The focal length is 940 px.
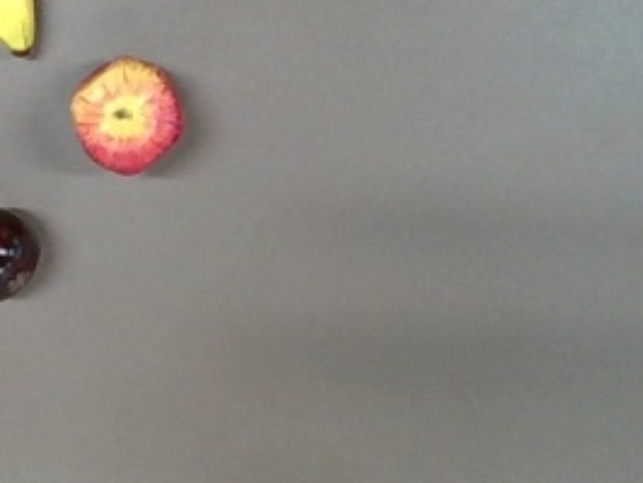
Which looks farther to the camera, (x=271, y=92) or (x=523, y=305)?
(x=523, y=305)

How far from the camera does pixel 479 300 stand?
0.66 m

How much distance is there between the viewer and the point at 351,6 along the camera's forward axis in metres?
0.61

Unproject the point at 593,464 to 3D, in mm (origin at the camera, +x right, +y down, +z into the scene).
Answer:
(184, 155, 696)

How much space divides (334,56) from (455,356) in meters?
0.22

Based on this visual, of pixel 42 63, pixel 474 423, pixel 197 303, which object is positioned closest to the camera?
pixel 42 63

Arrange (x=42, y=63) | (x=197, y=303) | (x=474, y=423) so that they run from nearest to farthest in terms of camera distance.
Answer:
(x=42, y=63) < (x=197, y=303) < (x=474, y=423)

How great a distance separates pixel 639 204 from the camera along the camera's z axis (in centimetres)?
66.6

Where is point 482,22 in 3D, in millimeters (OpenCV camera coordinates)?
(101, -142, 629)

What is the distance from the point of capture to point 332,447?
0.67 metres

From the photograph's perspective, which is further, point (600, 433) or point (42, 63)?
point (600, 433)

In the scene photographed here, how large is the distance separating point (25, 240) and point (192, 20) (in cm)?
17.9

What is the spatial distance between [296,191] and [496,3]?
17.6 cm

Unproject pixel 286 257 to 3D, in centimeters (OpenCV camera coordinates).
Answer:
(-2.5, 1.0, 63.7)

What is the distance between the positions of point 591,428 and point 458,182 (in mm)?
198

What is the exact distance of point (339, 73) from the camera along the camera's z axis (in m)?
0.62

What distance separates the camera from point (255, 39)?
0.61 m

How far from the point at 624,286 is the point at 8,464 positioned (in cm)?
43.9

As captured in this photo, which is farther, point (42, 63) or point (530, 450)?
point (530, 450)

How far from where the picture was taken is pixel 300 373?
0.65 meters

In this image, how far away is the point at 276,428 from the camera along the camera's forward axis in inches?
25.90

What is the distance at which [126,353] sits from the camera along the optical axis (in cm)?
63.3

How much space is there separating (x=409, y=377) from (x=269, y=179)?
0.551 feet
